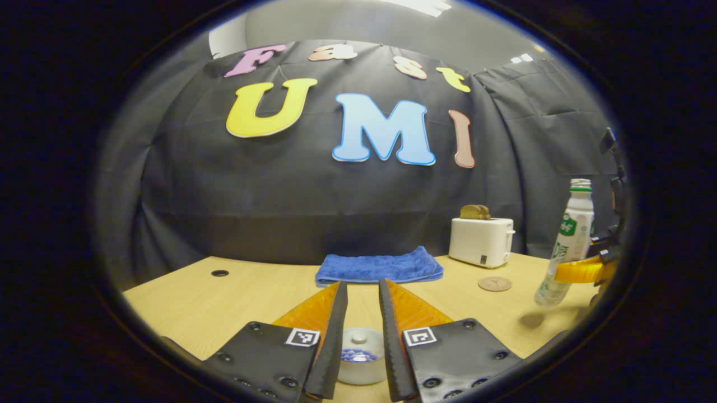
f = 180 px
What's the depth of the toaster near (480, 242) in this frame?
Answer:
18.6 in
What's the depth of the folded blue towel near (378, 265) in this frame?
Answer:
19.9 in
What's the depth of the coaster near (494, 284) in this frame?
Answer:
12.6 in
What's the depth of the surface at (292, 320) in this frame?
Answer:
2.7 in
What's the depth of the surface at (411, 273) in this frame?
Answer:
17.7 in
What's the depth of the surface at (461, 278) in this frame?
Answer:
16.1 in
